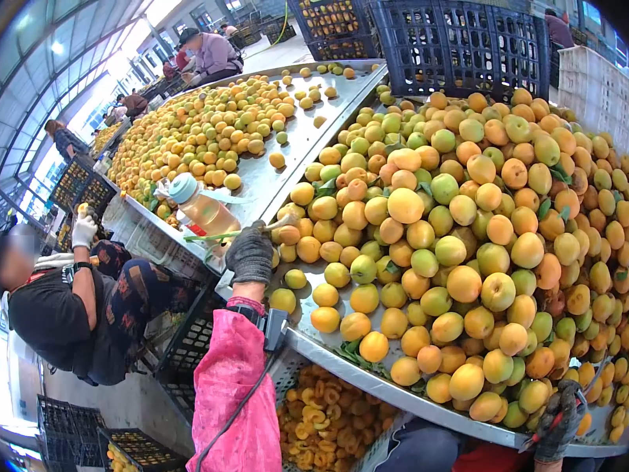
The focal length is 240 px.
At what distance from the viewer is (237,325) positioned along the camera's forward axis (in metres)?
0.303

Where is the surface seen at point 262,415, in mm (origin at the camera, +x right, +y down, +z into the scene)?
(-64, 215, 230)

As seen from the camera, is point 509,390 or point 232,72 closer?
point 509,390

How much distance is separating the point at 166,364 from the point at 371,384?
2.293 ft

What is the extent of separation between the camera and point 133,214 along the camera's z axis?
129.9 cm

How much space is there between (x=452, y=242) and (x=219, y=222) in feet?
1.683

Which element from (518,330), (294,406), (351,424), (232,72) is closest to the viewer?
(518,330)

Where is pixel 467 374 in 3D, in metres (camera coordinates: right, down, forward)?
(0.203, 0.179, 0.232)

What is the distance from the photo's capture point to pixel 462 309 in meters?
0.298

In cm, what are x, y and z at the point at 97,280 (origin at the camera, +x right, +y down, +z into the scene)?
(-78.8, 14.3, 60.1)

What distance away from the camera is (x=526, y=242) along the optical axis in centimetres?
23.6

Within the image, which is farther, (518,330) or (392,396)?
(392,396)

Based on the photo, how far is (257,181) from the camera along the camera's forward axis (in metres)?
0.679

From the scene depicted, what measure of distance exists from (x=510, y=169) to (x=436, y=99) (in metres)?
0.300

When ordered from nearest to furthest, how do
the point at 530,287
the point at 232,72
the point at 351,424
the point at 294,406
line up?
1. the point at 530,287
2. the point at 351,424
3. the point at 294,406
4. the point at 232,72

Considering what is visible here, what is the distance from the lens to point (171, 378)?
0.610m

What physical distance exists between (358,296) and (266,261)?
164mm

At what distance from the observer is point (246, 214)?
2.011ft

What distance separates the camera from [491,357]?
223 mm

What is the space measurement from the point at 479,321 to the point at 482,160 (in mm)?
244

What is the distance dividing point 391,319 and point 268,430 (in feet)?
0.795

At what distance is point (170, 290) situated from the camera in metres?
0.682

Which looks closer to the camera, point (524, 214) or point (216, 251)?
point (524, 214)
